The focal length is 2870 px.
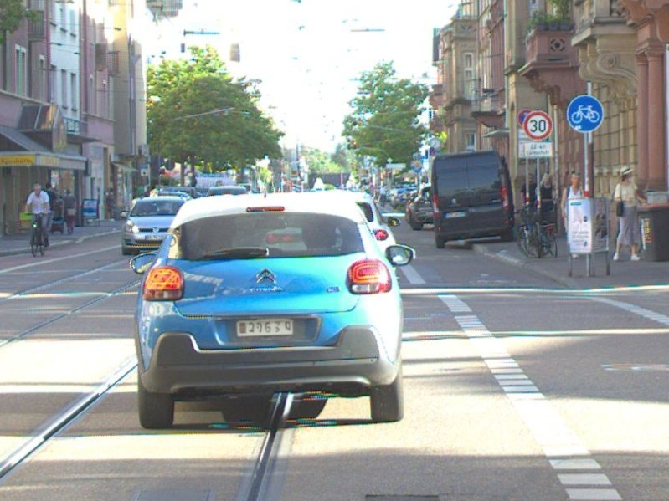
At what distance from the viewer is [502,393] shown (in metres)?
20.5

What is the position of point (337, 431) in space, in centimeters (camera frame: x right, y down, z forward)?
(2, 113, 1788)

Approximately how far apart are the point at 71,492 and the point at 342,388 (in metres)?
3.21

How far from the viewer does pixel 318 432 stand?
707 inches

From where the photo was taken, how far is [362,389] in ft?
57.5

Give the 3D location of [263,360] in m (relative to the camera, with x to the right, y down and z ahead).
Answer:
(-0.43, 0.66, 17.34)

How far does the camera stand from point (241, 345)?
684 inches

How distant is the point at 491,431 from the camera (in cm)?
1760

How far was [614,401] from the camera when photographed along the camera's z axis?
19.7 meters

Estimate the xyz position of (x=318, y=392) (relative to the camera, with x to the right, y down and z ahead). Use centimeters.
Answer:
(-10, 88, 1793)

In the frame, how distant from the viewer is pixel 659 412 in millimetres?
18684

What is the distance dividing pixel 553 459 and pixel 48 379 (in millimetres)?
8220

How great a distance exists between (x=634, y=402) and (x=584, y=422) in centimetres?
156

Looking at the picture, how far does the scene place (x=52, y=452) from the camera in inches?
666

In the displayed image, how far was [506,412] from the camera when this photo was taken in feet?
62.1

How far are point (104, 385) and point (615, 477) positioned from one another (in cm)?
807
